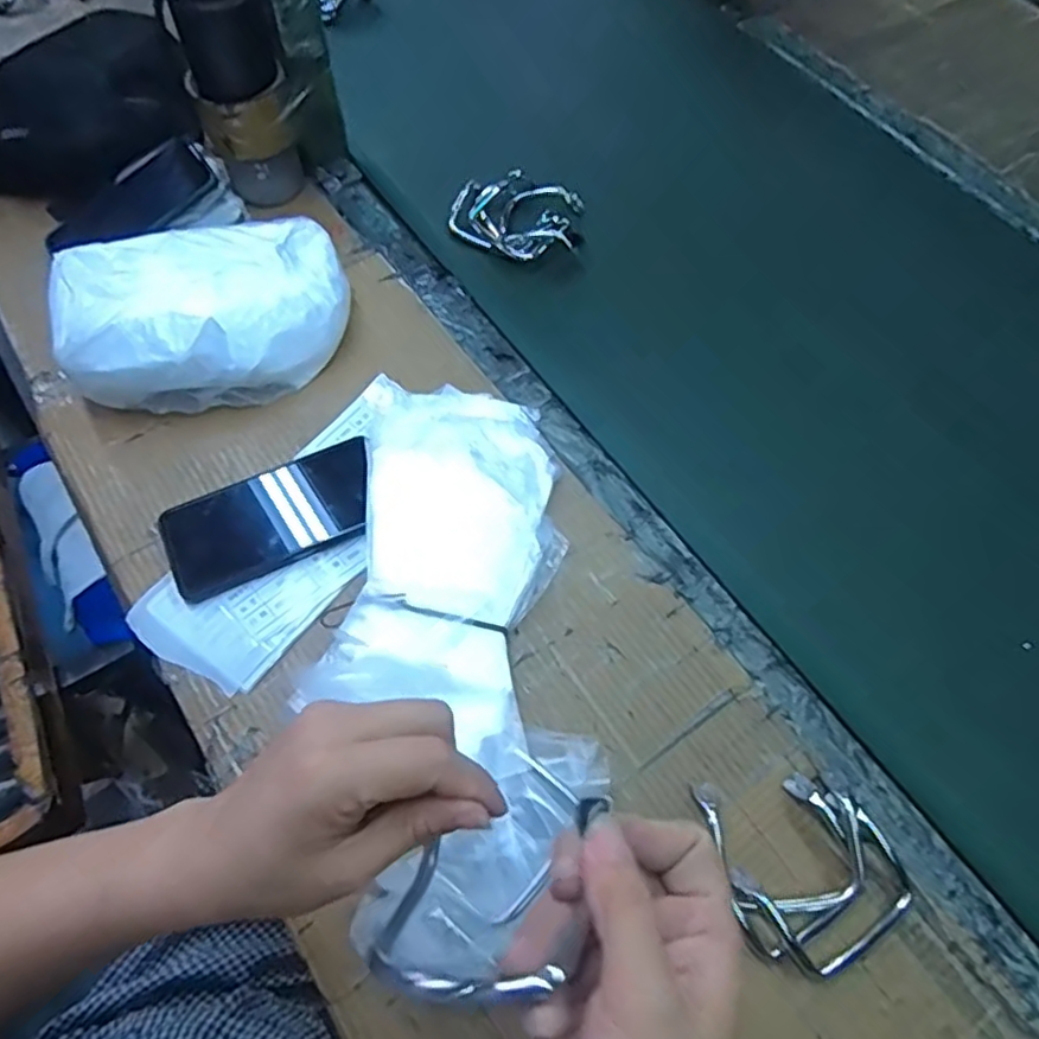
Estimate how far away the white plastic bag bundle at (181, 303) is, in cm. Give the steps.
Edge pixels: (51, 336), (352, 303)
Real span: about 24.3 cm
Apparent span = sqrt((352 - 51)^2 + (336 - 303)^2) = 303 px
Focal length: about 730 px
Distance = focal length * real span / apparent span = 730 * 24.3 / 303 = 58.5 cm
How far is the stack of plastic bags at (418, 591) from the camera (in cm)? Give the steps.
Edge pixels: (446, 388), (501, 784)
Real span: about 28.7 cm
Apparent span = sqrt((501 - 446)^2 + (784 - 388)^2) = 400 px
Distance = focal length * real span / apparent span = 730 * 28.7 / 400 = 52.4 cm
